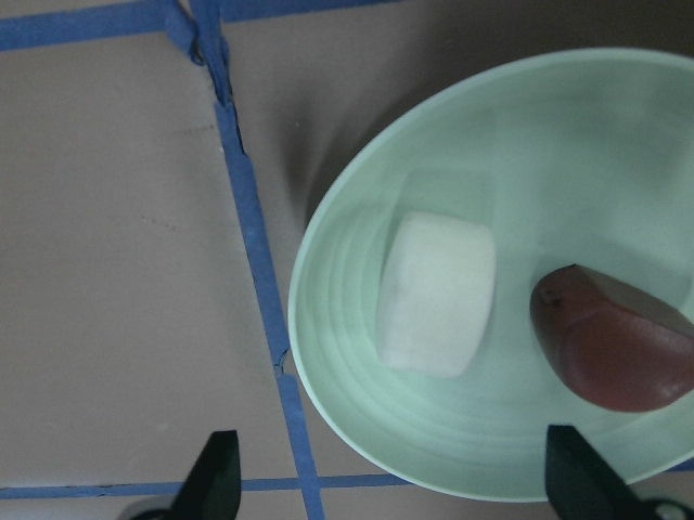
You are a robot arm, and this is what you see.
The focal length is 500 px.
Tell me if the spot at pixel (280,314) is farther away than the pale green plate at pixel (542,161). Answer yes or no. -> Yes
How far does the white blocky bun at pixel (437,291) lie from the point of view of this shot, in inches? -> 6.6 in
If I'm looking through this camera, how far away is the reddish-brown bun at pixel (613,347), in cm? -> 17.2 cm
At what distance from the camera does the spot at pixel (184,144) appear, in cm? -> 18.5 cm
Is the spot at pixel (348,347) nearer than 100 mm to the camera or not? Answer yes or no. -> No
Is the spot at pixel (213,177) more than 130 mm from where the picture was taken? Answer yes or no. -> Yes
